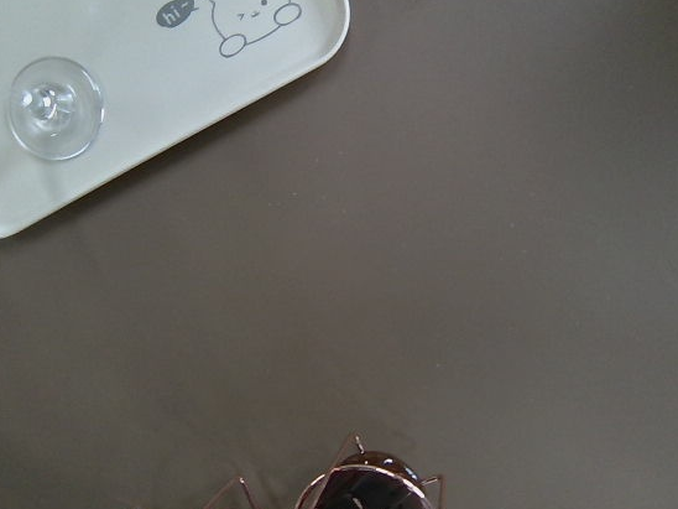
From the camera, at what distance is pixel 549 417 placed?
1.243ft

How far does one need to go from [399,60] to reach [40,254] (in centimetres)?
28.1

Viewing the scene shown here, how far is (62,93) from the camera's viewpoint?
0.386 metres

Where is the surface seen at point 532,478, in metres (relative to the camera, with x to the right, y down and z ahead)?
(0.129, 0.149, 0.384)

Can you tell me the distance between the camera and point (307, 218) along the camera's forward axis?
381 millimetres

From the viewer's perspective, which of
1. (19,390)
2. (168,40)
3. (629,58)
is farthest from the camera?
(19,390)

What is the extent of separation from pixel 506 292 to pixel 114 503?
315 millimetres

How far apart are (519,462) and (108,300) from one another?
30.1cm

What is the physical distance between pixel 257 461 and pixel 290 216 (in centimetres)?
17.2

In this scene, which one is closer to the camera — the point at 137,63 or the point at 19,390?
the point at 137,63

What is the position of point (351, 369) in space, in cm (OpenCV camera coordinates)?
(0.9, 7.8, 38.8)

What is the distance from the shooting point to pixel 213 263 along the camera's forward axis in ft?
1.278

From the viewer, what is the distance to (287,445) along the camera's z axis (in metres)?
0.397

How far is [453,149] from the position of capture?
0.369 m

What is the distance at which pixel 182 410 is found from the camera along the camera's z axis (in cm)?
40.1

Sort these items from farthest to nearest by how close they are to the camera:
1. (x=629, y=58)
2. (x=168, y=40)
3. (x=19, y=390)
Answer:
(x=19, y=390) → (x=168, y=40) → (x=629, y=58)

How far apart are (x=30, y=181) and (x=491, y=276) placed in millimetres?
322

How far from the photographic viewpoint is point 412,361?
38.4 cm

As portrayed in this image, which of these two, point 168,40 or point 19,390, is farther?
point 19,390

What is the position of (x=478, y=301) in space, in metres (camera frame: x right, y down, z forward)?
(0.091, 0.031, 0.376)

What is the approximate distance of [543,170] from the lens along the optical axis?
36.5 centimetres

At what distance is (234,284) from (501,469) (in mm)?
218
